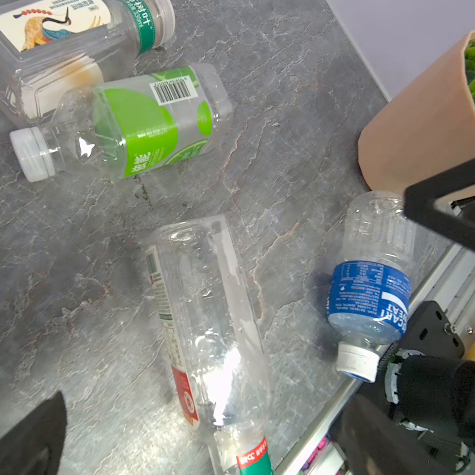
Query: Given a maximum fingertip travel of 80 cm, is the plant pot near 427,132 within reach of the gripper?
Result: yep
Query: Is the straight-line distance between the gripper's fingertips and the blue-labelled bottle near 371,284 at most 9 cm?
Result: nope
